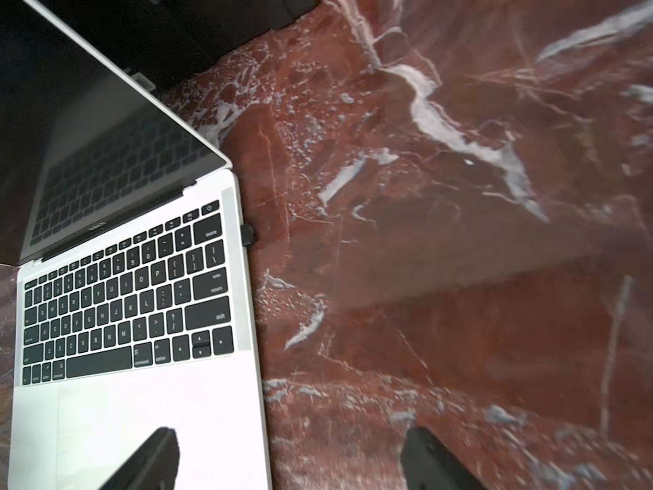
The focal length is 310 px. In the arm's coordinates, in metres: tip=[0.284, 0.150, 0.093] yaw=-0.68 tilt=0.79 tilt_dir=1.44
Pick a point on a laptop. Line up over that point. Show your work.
Laptop: pixel (56, 144)
Going straight down, the gripper lands at: (360, 395)
Offset right in the picture ≈ -0.153 m
Offset up in the picture ≈ 0.132 m
Picture right, in the arm's axes = (cos(yaw), sin(yaw)) = (cos(-0.68), sin(-0.68)) = (0.778, -0.629)
Picture up, in the arm's axes = (-sin(yaw), cos(yaw)) = (0.629, 0.778)
Move = offset right * picture right + offset up * picture up = -0.153 * (0.778, -0.629) + 0.132 * (0.629, 0.778) = (-0.036, 0.199) m
New position = tip + move = (0.284, 0.150) + (-0.036, 0.199) = (0.248, 0.349) m
Distance to move = sqrt((-0.036)^2 + 0.199^2) = 0.202 m
Lined up already (within 0.02 m)? 0.202 >= 0.02, so no
